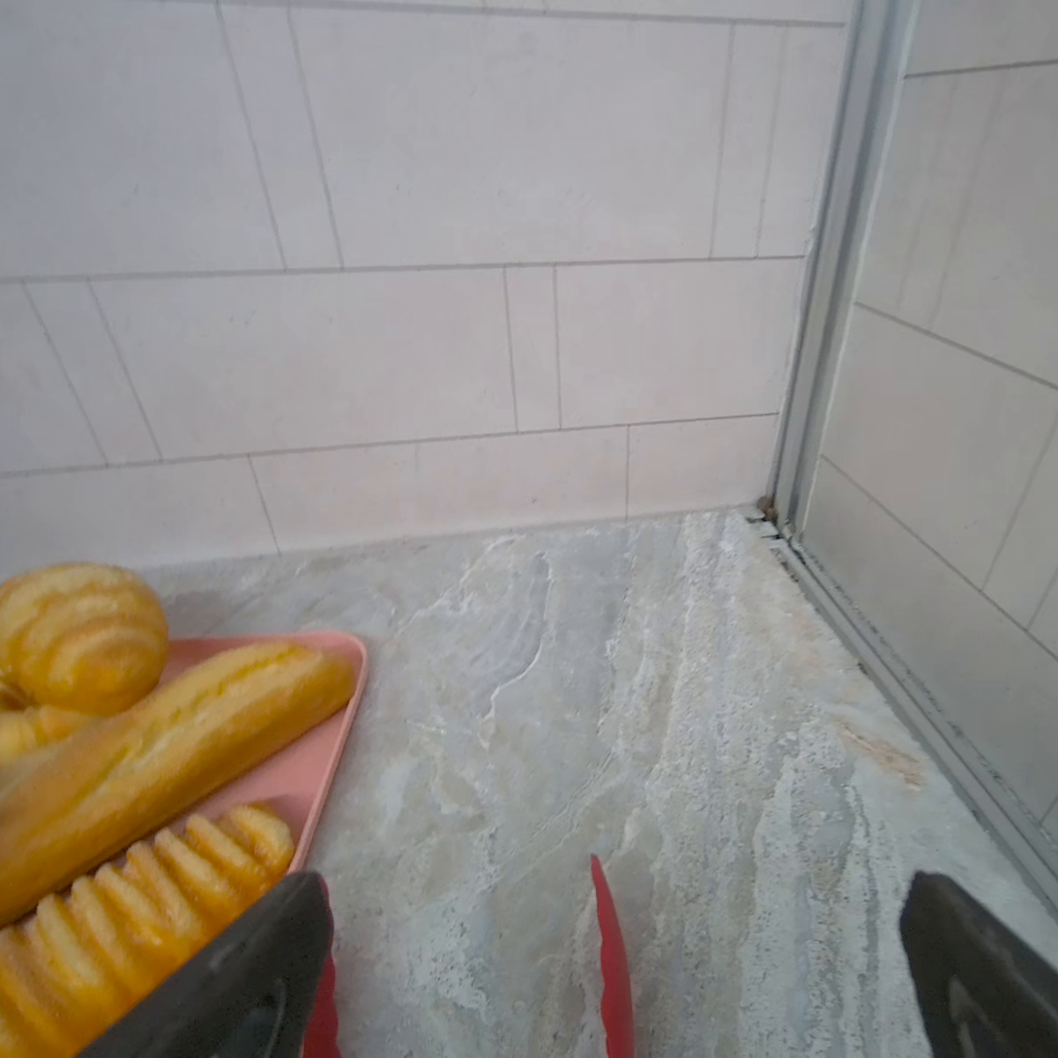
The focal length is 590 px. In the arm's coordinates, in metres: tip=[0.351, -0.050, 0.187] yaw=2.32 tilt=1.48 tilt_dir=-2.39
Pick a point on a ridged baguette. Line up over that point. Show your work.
Ridged baguette: at (54, 817)
Going straight down, the gripper lands: below the picture
Error right in the picture ≈ -0.237 m
Error up in the picture ≈ 0.102 m
Picture right, in the arm's axes = (cos(yaw), sin(yaw)) = (cos(2.32), sin(2.32)) = (-0.681, 0.732)
Picture up, in the arm's axes = (-sin(yaw), cos(yaw)) = (-0.732, -0.681)
Move = error right × picture right + error up × picture up = -0.237 × (-0.681, 0.732) + 0.102 × (-0.732, -0.681) = (0.087, -0.243) m
Target = tip + move = (0.351, -0.050) + (0.087, -0.243) = (0.438, -0.293) m
Distance to move = √(0.087² + (-0.243)²) = 0.258 m
Lined up before the move (within 0.02 m)? 0.258 ≥ 0.02, so no
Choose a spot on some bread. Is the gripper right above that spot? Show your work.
Bread: at (71, 626)
Going straight down, the gripper lands: below the picture
Error right in the picture ≈ -0.254 m
Error up in the picture ≈ 0.163 m
Picture right, in the arm's axes = (cos(yaw), sin(yaw)) = (cos(2.32), sin(2.32)) = (-0.681, 0.732)
Picture up, in the arm's axes = (-sin(yaw), cos(yaw)) = (-0.732, -0.681)
Move = error right × picture right + error up × picture up = -0.254 × (-0.681, 0.732) + 0.163 × (-0.732, -0.681) = (0.054, -0.297) m
Target = tip + move = (0.351, -0.050) + (0.054, -0.297) = (0.405, -0.347) m
Distance to move = √(0.054² + (-0.297)²) = 0.302 m
Lined up (within 0.02 m)? 0.302 ≥ 0.02, so no
